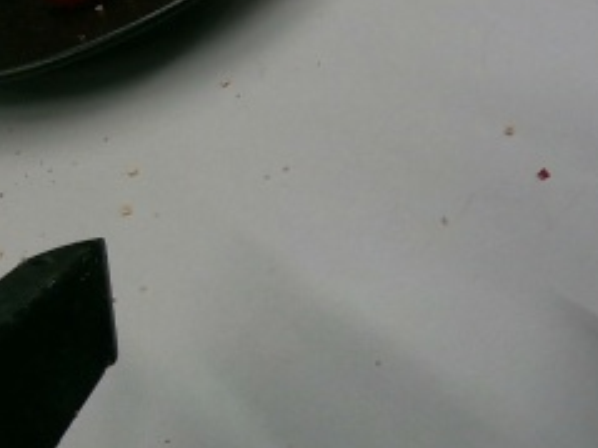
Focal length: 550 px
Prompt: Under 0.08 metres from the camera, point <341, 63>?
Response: No

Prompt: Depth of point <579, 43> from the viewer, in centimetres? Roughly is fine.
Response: Around 15 centimetres

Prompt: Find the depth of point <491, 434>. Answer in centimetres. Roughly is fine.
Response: Around 10 centimetres

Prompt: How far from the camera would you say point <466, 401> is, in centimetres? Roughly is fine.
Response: Around 10 centimetres

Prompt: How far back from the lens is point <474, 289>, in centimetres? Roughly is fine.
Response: Around 12 centimetres

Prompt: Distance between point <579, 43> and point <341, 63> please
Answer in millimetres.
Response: Around 67 millimetres

